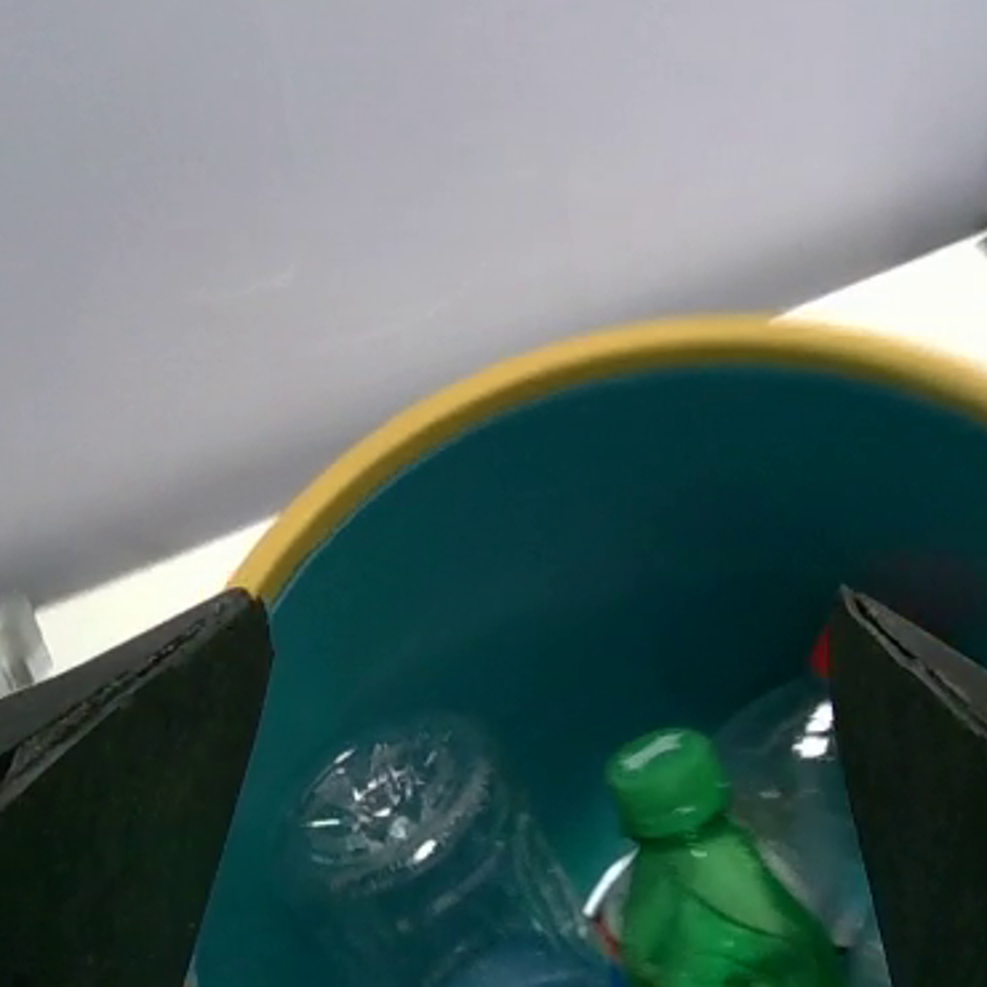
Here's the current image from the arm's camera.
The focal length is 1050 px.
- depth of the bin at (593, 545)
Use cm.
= 33.8
